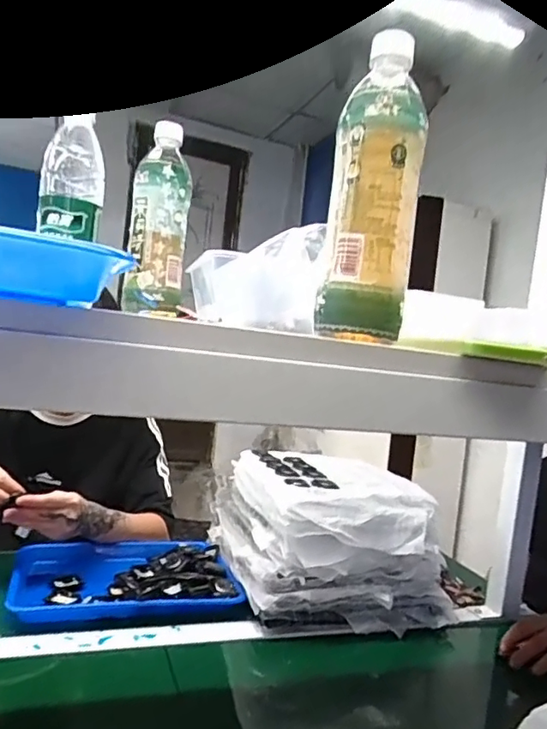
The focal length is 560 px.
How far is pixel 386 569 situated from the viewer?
815 mm

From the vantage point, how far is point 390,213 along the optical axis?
0.39 metres

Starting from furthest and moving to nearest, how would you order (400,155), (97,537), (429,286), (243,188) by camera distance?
(243,188) → (429,286) → (97,537) → (400,155)

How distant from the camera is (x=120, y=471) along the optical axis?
43.69 inches

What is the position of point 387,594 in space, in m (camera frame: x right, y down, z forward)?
(0.160, 0.325, 0.798)

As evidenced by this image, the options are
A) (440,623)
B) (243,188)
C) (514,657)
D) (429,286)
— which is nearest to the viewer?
(514,657)

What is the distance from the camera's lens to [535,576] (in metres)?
1.10

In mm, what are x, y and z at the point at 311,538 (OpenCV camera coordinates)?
(53, 241, 785)

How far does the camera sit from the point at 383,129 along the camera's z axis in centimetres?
38.4

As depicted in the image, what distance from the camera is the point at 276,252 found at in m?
0.63

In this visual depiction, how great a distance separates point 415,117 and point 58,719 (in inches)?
35.19

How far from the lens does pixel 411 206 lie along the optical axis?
403mm

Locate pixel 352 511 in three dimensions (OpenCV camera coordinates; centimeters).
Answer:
(11.4, 21.1, 81.2)

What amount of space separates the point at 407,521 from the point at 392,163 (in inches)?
23.03

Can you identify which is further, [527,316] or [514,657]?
[514,657]

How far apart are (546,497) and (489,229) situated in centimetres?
82.1

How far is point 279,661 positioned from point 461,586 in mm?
334

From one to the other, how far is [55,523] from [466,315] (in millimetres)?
653

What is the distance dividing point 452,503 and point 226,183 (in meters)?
1.98

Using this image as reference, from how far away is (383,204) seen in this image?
390 millimetres

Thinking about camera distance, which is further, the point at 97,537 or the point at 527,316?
the point at 97,537

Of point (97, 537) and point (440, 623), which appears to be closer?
point (440, 623)

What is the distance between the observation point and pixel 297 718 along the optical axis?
2.707ft
